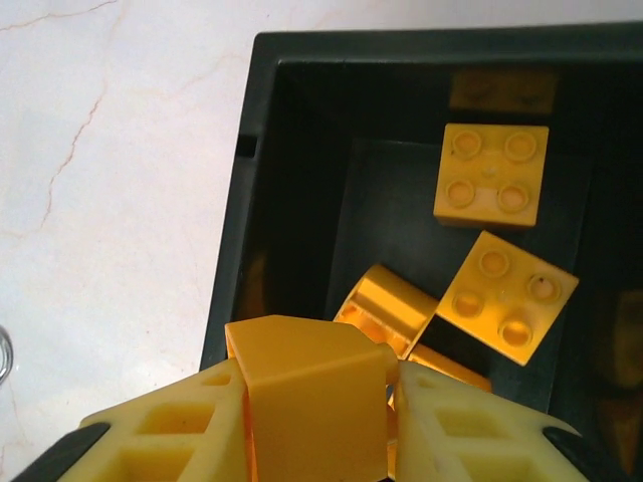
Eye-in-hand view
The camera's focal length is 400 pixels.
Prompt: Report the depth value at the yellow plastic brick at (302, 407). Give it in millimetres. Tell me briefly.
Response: The camera is separated from the yellow plastic brick at (302, 407) by 72 mm.

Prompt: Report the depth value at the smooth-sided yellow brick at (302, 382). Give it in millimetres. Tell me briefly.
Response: The camera is separated from the smooth-sided yellow brick at (302, 382) by 72 mm.

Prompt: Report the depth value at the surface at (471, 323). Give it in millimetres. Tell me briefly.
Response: The camera is separated from the surface at (471, 323) by 128 mm.

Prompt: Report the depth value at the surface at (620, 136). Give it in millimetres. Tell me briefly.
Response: The camera is separated from the surface at (620, 136) by 125 mm.

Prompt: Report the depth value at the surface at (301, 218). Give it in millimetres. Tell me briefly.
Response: The camera is separated from the surface at (301, 218) by 151 mm.

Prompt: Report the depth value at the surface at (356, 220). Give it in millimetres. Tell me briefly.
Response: The camera is separated from the surface at (356, 220) by 183 mm.

